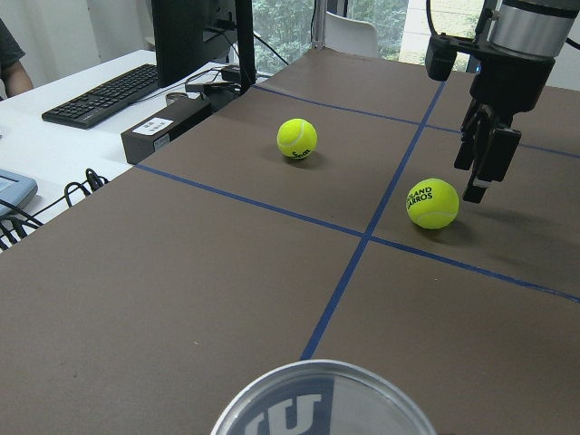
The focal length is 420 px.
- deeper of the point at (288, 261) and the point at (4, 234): the point at (4, 234)
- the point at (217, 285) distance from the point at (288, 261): 9.3 cm
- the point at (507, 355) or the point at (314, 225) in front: the point at (507, 355)
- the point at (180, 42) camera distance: 88.9 cm
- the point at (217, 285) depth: 48.9 cm
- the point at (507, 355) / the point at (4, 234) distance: 67.6 cm
